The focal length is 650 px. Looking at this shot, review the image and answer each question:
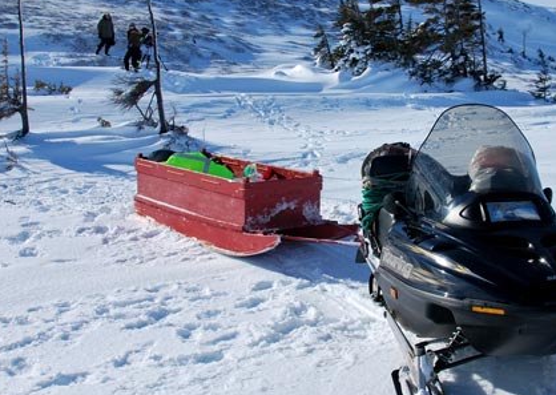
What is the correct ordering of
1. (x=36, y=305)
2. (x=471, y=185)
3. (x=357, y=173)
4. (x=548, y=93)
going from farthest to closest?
(x=548, y=93) → (x=357, y=173) → (x=36, y=305) → (x=471, y=185)

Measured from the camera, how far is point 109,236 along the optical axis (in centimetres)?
691

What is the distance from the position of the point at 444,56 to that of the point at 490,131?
25.3 meters

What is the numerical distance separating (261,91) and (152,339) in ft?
58.8

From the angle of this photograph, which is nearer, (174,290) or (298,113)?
(174,290)

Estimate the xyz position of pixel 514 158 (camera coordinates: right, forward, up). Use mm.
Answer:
(1392, 3763, 227)

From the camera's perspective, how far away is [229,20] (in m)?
44.0

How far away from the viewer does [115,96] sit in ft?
49.1

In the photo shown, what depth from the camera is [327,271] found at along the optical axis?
561cm

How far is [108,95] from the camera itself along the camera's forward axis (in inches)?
711

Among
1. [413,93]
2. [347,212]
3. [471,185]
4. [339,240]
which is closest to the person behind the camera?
[471,185]

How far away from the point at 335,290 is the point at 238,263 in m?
1.15

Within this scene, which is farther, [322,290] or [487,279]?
[322,290]

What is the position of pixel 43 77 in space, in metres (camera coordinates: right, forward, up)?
(-7.36, 20.72, 3.77)

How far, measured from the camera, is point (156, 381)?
365 cm

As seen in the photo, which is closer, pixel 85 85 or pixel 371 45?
pixel 85 85

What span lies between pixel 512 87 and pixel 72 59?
19.3 meters

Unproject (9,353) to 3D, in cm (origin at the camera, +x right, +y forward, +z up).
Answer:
(-164, 409, -95)

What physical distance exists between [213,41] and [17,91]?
74.7ft

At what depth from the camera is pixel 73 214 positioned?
7894 mm

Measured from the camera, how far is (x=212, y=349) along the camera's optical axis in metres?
4.05

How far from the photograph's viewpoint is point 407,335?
4169 millimetres

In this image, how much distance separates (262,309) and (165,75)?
17.3 m
